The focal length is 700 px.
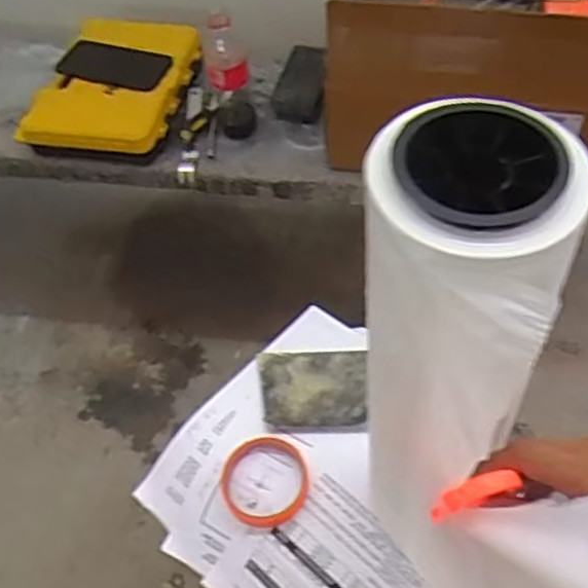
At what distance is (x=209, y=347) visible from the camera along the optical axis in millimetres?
1339

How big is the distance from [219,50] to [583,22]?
47.6 cm

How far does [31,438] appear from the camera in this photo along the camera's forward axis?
1268 mm

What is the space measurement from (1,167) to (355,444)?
0.70 metres

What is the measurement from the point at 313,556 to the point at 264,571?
5.0 centimetres

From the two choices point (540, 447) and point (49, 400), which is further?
point (49, 400)

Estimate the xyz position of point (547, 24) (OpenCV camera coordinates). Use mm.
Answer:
(269, -287, 726)

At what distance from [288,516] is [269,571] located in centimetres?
5.2

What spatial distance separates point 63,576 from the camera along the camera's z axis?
3.646 feet

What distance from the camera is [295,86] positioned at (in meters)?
1.05

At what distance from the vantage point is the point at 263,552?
699 mm

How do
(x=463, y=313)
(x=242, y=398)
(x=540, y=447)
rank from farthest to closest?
(x=242, y=398) → (x=540, y=447) → (x=463, y=313)

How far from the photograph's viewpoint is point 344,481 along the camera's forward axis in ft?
2.40

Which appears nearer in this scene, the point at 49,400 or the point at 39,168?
the point at 39,168

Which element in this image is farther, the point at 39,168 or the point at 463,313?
the point at 39,168

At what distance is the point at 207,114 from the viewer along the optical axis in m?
1.05

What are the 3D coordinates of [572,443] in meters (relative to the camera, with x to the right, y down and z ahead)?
(0.175, 0.094, 0.438)

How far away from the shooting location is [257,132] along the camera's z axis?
1056mm

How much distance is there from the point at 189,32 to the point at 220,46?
174mm

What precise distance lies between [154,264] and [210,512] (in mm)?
760

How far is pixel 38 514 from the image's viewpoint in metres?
1.17

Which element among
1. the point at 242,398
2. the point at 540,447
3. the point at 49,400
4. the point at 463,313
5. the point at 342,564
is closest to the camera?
the point at 463,313

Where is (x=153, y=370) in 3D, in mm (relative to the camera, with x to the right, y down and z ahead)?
(-257, 140, 1320)
